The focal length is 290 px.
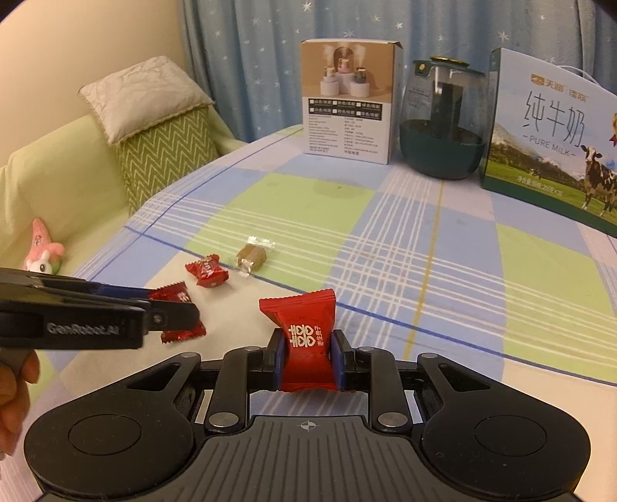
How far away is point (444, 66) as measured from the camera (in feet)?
0.871

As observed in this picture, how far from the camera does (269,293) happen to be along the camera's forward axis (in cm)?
22.1

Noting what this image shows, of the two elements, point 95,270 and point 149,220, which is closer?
point 95,270

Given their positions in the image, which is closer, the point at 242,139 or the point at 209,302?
the point at 209,302

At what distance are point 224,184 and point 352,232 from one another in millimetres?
196

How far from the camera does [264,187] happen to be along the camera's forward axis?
35.0 cm

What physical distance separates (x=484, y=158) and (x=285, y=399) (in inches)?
14.96

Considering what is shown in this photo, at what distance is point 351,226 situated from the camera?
0.912 feet

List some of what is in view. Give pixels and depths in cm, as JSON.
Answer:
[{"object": "green cushion", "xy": [166, 155], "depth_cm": 89.7}, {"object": "curtain", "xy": [251, 58], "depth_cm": 87.3}]

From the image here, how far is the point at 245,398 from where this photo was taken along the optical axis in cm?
6.6

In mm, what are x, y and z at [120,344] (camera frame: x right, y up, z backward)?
(-82, -34, -104)

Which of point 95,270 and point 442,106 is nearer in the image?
point 95,270

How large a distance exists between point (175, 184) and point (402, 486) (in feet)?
1.424

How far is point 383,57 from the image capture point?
0.294m

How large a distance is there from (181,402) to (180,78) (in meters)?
1.205

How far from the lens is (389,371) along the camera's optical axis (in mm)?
80

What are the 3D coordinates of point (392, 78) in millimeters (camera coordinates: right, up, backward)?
(111, 246, -310)

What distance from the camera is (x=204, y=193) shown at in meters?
0.353
